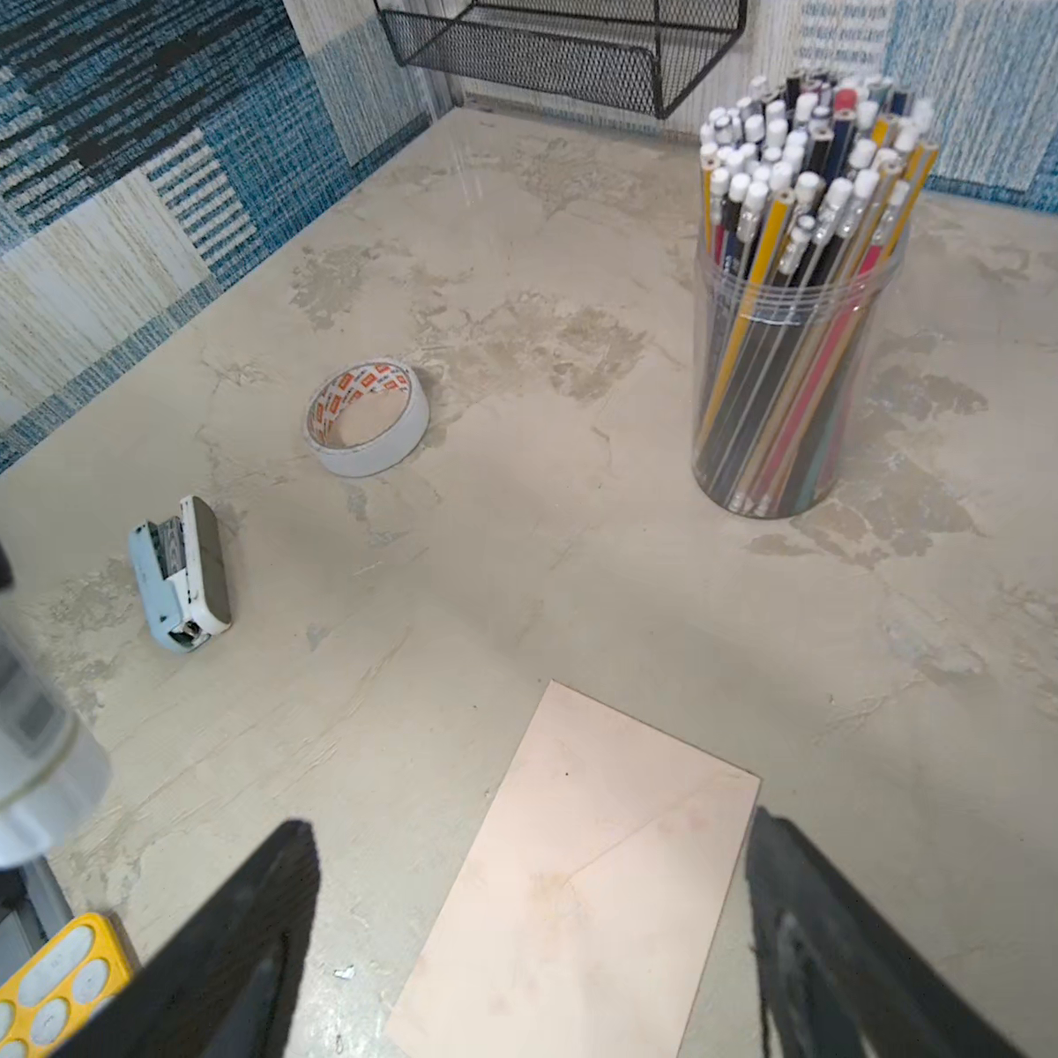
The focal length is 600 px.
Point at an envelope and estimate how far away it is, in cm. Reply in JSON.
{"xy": [564, 953], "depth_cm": 25.9}
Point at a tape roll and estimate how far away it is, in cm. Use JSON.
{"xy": [359, 383], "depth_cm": 46.9}
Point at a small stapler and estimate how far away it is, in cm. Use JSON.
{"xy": [176, 563], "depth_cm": 39.0}
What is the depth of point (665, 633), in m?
0.325
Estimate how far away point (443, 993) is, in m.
0.260
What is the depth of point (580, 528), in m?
0.371
